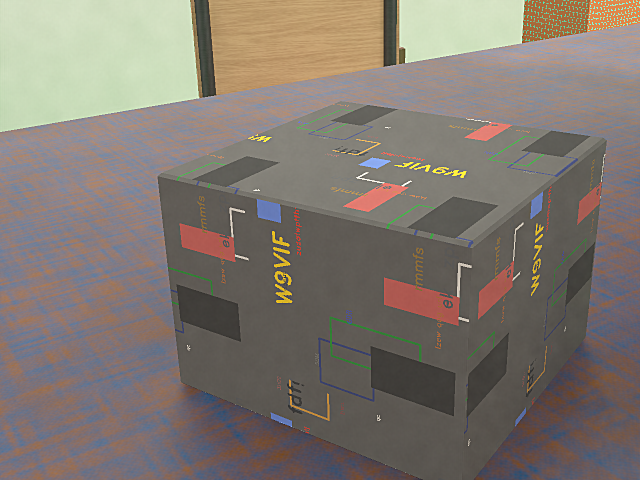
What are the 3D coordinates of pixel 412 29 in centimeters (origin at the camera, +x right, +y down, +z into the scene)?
(39.9, -90.8, 364.2)

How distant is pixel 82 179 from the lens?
1.298 ft

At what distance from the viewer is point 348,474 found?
0.196 meters

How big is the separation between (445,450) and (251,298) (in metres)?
0.058

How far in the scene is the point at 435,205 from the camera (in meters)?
0.182

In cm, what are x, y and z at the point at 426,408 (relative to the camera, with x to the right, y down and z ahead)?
(2.3, 3.7, 18.4)

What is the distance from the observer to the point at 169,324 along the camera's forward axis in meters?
0.264

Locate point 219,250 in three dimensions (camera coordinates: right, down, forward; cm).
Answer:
(-2.4, 0.3, 20.5)

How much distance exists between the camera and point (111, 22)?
11.022 ft

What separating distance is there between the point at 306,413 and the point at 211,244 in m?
0.047

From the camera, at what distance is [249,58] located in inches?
66.71

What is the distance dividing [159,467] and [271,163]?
79 millimetres

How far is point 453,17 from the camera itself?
3.661m

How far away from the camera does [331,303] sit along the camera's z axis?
190 mm

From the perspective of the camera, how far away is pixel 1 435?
214mm

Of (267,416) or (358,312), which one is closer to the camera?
(358,312)

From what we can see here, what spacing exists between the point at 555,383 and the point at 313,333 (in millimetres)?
74

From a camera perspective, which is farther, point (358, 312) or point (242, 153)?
point (242, 153)

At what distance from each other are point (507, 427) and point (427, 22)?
360.3cm

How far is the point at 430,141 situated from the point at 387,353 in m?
0.067
